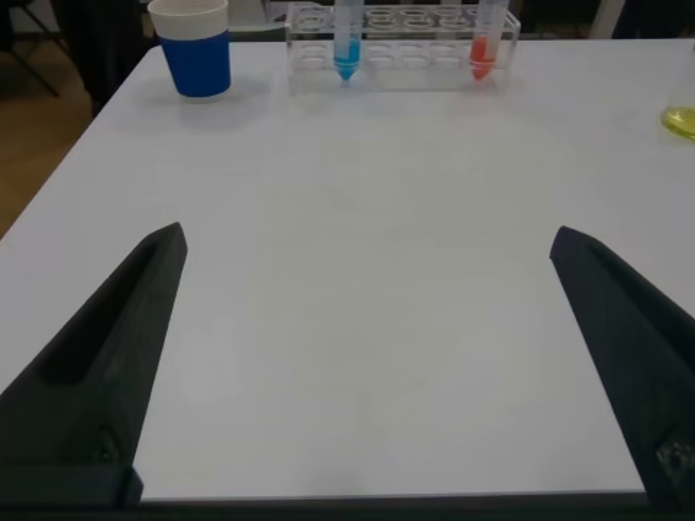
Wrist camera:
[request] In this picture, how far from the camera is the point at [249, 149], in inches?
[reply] Somewhere near 16.8 inches.
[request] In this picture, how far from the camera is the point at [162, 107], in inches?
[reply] Somewhere near 19.1 inches.
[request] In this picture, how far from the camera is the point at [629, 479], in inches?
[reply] Somewhere near 8.7 inches.
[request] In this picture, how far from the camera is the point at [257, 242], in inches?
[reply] Somewhere near 13.2 inches.
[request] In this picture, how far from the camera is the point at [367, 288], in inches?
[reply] Somewhere near 12.0 inches.
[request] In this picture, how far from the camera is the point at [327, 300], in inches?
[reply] Somewhere near 11.7 inches.
